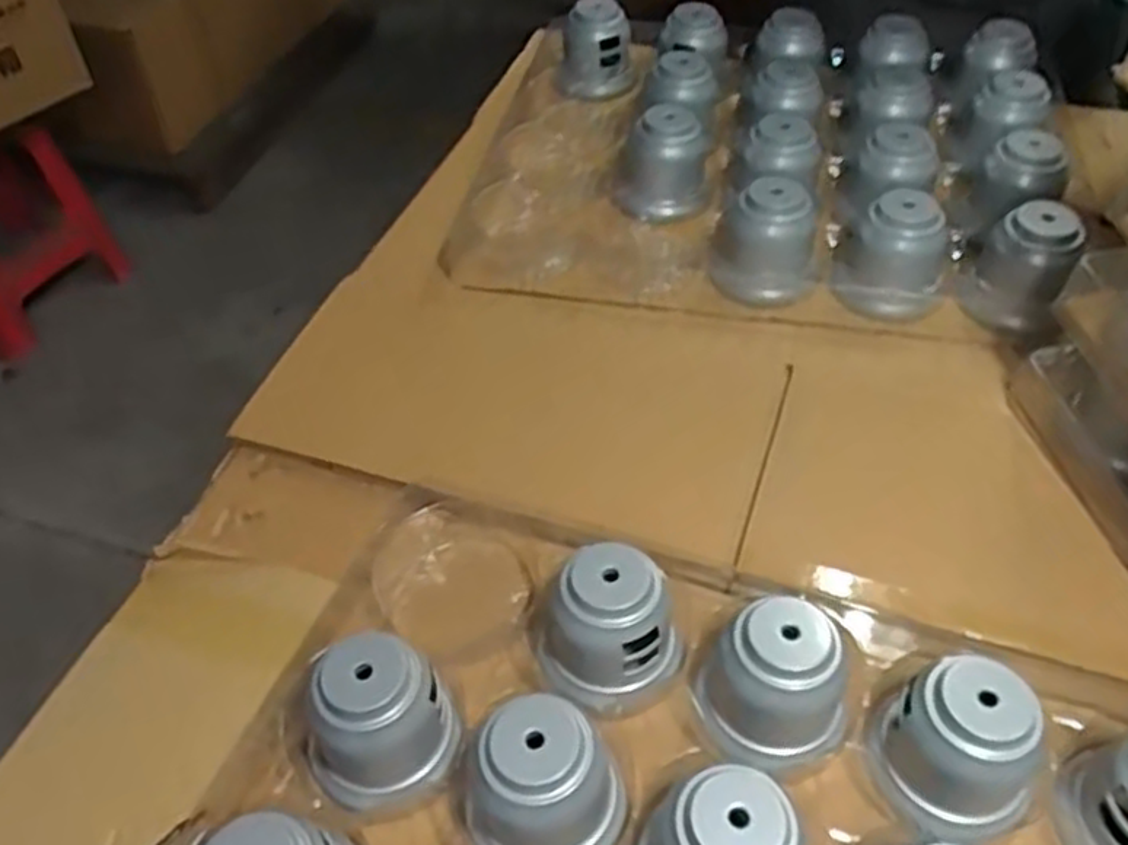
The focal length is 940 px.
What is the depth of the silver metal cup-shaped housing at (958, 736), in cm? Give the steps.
Edges: (957, 654), (957, 841)
Actual size ≈ 10.3 cm
Apparent size = 841 − 654 = 187 px
Depth = focal length × actual size ÷ apparent size = 940 × 10.3 ÷ 187 = 51.8 cm
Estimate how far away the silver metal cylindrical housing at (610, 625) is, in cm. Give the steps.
Edges: (608, 540), (608, 709)
Actual size ≈ 10.3 cm
Apparent size = 709 − 540 = 169 px
Depth = focal length × actual size ÷ apparent size = 940 × 10.3 ÷ 169 = 57.3 cm
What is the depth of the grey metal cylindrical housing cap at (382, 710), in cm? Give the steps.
Edges: (375, 630), (375, 809)
Actual size ≈ 10.3 cm
Apparent size = 809 − 630 = 179 px
Depth = focal length × actual size ÷ apparent size = 940 × 10.3 ÷ 179 = 54.1 cm
